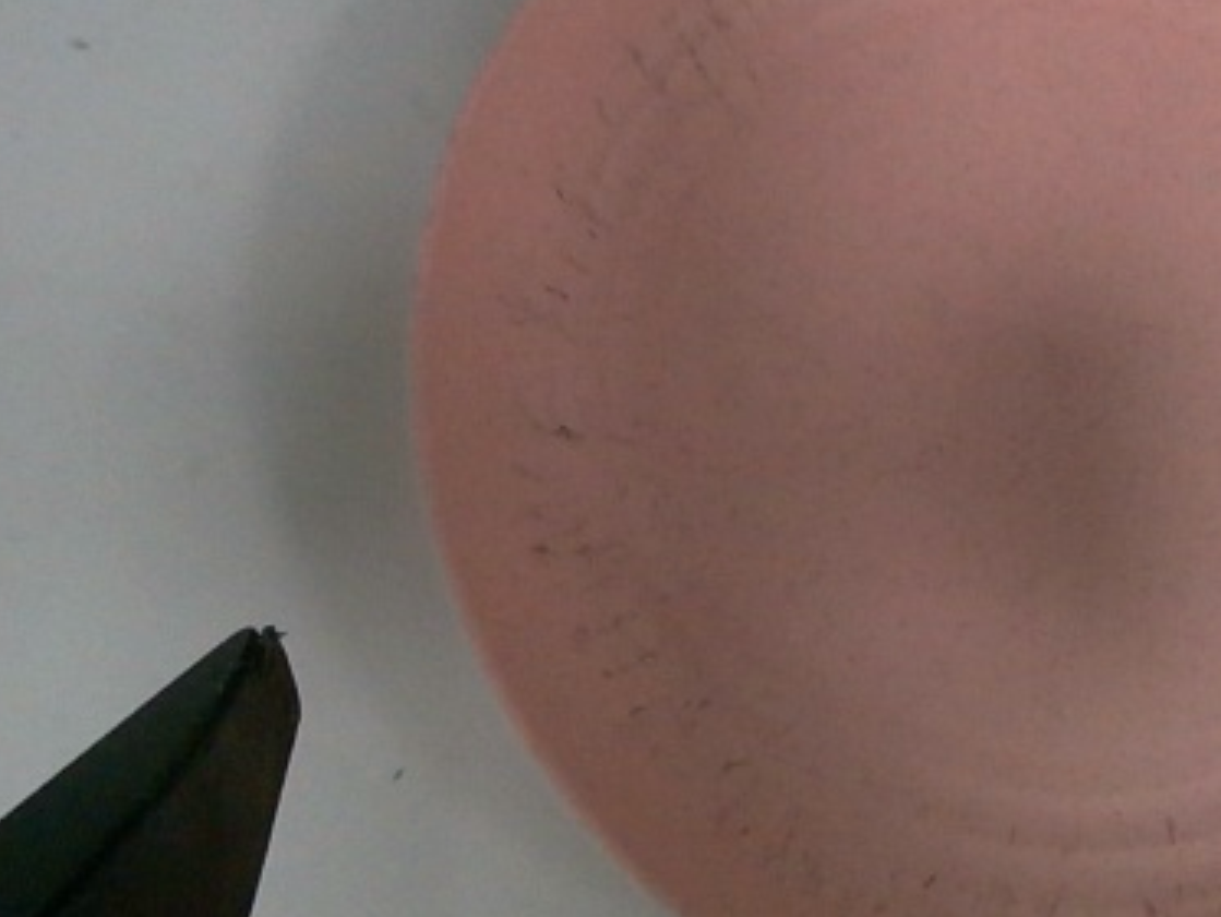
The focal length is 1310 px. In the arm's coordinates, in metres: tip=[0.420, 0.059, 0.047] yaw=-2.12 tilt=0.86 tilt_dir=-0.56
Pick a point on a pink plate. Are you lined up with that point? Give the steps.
Pink plate: pixel (1075, 414)
Going straight down, the gripper lands at: (712, 735)
Error right in the image ≈ 0.063 m
Error up in the image ≈ 0.055 m
Image right, in the arm's axes = (cos(yaw), sin(yaw)) = (cos(-2.12), sin(-2.12)) = (-0.522, -0.853)
Image up, in the arm's axes = (-sin(yaw), cos(yaw)) = (0.853, -0.522)
Move = error right × image right + error up × image up = 0.063 × (-0.522, -0.853) + 0.055 × (0.853, -0.522) = (0.014, -0.082) m
New position = tip + move = (0.420, 0.059) + (0.014, -0.082) = (0.434, -0.023) m
Distance to move = √(0.014² + (-0.082)²) = 0.083 m
Lined up (within 0.02 m)? 0.083 ≥ 0.02, so no
